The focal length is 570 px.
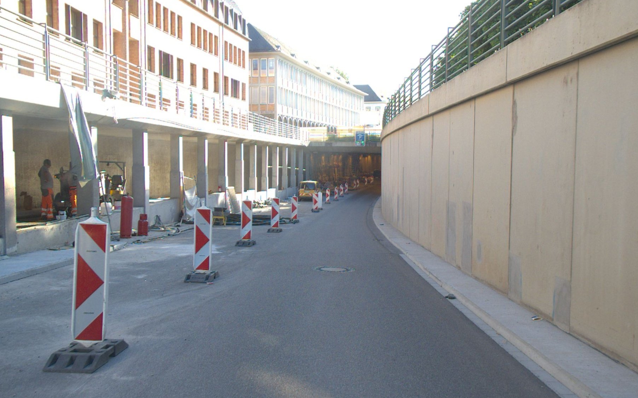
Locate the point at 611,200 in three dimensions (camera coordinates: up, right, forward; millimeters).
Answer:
(-12, 2659, 5157)

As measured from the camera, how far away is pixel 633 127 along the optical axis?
15.9ft

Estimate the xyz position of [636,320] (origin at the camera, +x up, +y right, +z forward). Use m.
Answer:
(-0.97, 2.66, 4.75)

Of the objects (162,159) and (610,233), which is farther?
(162,159)

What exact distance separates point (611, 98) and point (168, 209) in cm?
1911

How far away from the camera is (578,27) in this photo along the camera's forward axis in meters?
5.62

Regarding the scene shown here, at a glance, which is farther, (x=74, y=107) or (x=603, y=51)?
(x=74, y=107)

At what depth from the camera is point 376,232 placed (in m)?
21.4

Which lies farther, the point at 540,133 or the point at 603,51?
the point at 540,133

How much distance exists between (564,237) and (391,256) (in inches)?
285

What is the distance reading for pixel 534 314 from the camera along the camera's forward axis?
677 centimetres

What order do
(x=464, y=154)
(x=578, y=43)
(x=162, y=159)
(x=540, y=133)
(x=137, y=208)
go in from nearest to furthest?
1. (x=578, y=43)
2. (x=540, y=133)
3. (x=464, y=154)
4. (x=137, y=208)
5. (x=162, y=159)

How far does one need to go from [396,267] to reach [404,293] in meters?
3.00

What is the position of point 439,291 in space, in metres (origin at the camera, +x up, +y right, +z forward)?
(-1.39, 1.89, 9.01)

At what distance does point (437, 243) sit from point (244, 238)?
5.41 m

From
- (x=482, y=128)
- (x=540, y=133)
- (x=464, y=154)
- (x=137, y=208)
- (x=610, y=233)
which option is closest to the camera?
(x=610, y=233)

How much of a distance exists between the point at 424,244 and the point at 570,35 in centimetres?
957

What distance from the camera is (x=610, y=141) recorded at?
5193 mm

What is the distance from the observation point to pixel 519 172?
755 cm

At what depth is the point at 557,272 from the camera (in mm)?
6353

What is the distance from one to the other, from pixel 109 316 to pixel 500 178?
5.72 meters

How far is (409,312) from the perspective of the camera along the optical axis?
733 cm

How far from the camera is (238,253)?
44.1ft
